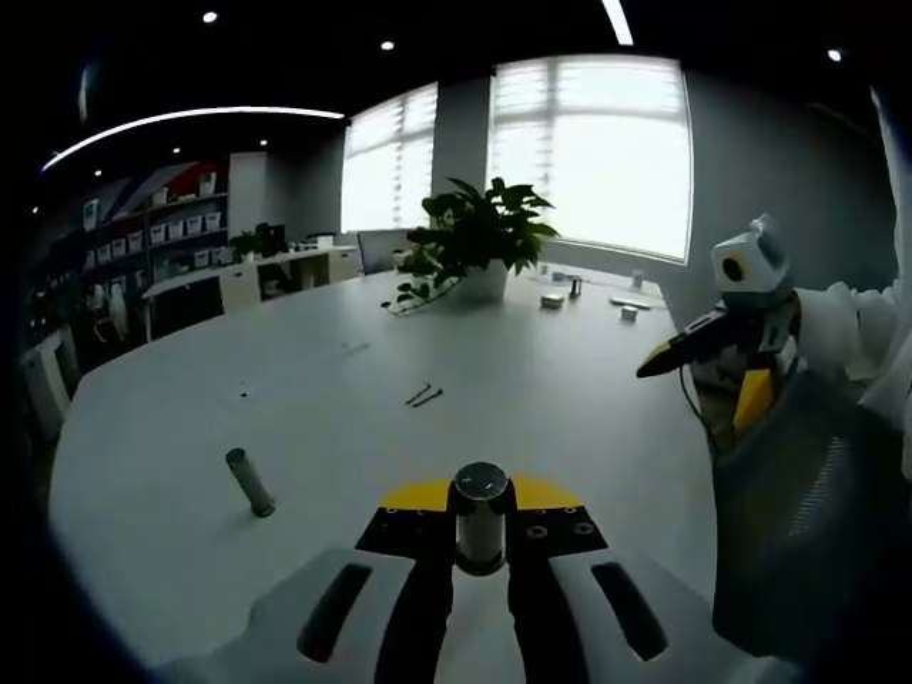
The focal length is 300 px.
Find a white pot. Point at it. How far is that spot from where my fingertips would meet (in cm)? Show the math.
Where the fingertips would meet: at (483, 488), depth ≈ 11.6 cm
White pot: at (482, 285), depth ≈ 82.0 cm
Ahead = object depth - fingertip depth = 82.0 - 11.6 = 70.4 cm
Right of the fingertips ≈ 1.6 cm
Down from the fingertips ≈ -22.8 cm
Distance = √(ahead² + right² + down²) = √(70.4² + 1.6² + (-22.8)²) = 74.0 cm
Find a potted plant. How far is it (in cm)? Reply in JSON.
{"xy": [482, 235], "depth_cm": 75.5}
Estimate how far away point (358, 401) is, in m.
0.367
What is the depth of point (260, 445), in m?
0.261
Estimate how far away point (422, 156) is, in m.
2.742
